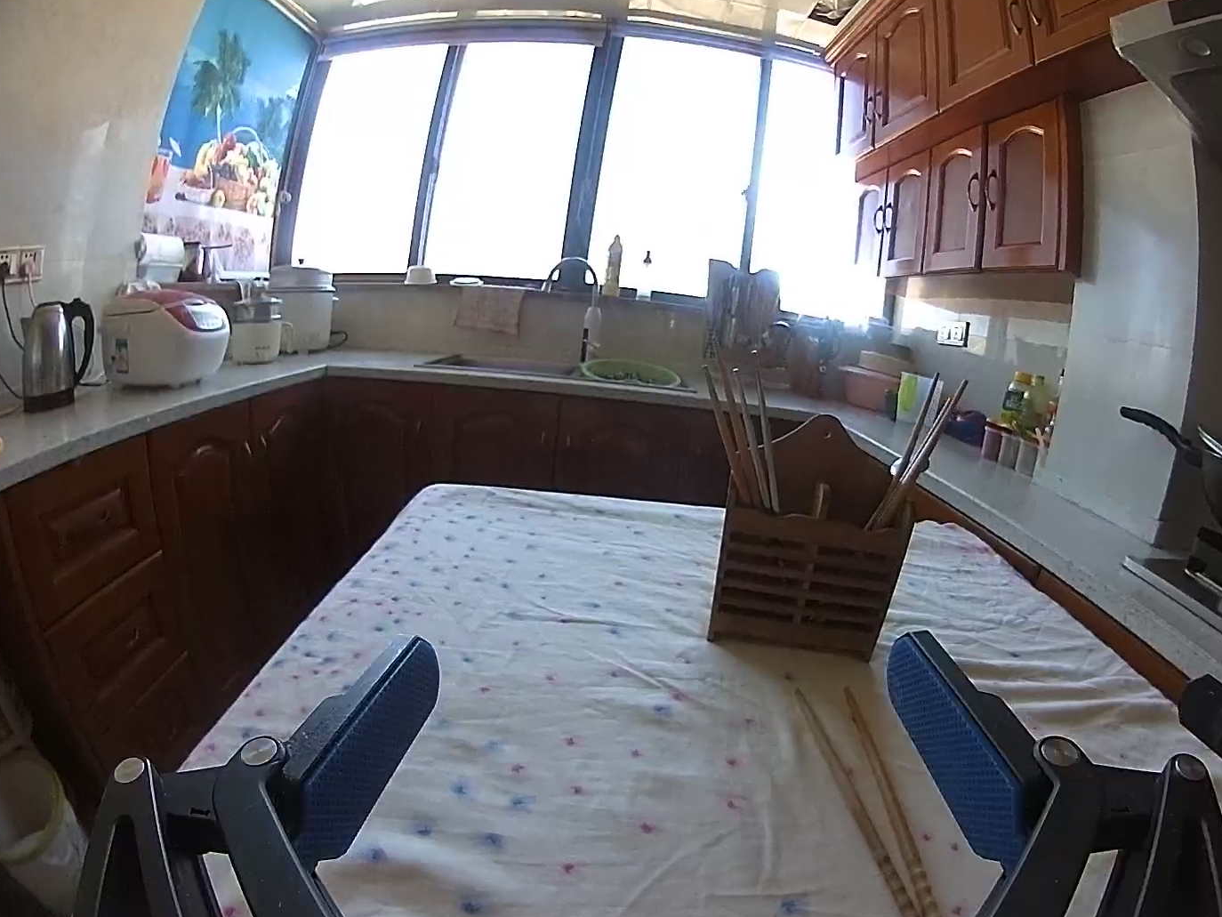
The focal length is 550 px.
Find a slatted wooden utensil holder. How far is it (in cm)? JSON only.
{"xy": [807, 590], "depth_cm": 41.1}
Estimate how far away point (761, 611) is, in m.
0.424
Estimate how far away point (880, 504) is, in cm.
43.8
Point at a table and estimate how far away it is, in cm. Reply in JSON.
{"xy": [542, 607], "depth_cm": 44.6}
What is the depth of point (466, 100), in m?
1.804
